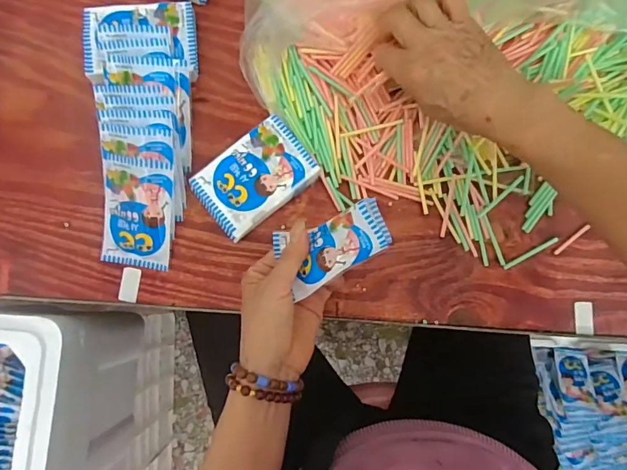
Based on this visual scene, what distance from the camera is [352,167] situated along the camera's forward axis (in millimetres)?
443

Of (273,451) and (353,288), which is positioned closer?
(273,451)

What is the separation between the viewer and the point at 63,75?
0.456 meters

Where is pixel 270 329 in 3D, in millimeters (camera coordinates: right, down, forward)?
(-34, 75, 353)

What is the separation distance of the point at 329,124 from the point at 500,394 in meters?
0.398

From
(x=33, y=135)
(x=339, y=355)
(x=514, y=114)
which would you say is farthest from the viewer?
(x=339, y=355)

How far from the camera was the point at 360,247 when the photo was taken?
0.346m

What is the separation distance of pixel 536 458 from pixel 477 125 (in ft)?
1.321

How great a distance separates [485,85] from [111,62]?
327mm

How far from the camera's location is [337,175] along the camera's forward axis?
44.4cm

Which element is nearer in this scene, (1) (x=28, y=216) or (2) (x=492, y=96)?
(2) (x=492, y=96)

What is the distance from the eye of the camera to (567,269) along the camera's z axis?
1.449 ft

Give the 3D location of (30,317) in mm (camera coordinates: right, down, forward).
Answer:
(-259, 76, 409)

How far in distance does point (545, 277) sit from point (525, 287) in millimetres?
23

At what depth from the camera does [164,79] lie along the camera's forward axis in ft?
1.353

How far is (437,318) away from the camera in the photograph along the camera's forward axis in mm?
433

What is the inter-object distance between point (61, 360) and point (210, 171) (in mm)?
222

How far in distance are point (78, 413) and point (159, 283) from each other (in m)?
0.161

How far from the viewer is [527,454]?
1.723 ft

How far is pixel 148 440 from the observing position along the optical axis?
0.854 metres

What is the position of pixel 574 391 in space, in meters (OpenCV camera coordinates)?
(0.456, 0.273, 0.783)

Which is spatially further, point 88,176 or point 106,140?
point 88,176

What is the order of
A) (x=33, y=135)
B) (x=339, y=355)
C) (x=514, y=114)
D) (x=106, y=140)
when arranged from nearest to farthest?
(x=514, y=114) → (x=106, y=140) → (x=33, y=135) → (x=339, y=355)
